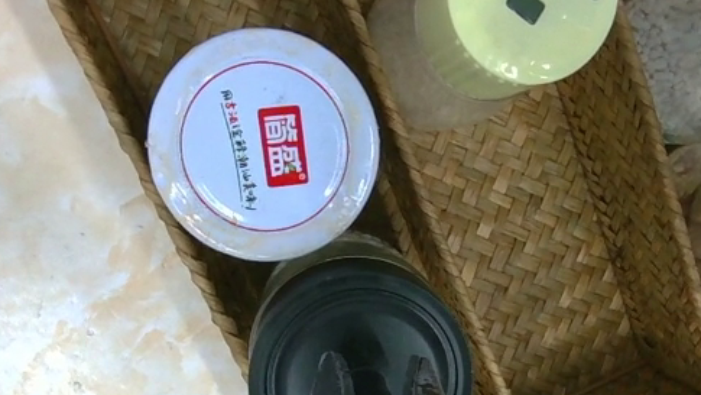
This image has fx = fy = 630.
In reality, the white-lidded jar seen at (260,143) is 2.4 in wide.
